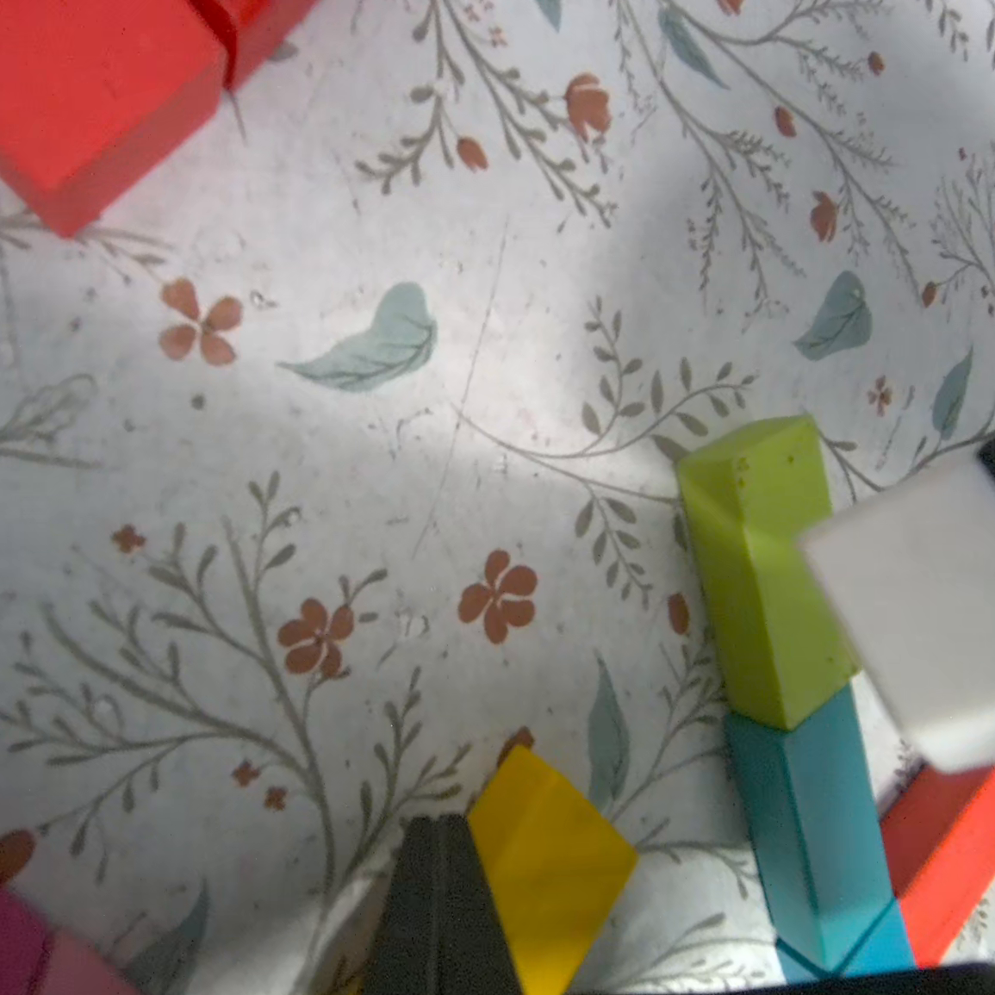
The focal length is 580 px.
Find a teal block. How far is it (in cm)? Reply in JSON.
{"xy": [803, 773], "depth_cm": 12.9}
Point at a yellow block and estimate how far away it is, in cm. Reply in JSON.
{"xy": [556, 855], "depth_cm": 10.1}
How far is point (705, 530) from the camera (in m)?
0.127
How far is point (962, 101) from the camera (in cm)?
17.5
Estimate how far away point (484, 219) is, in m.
0.107
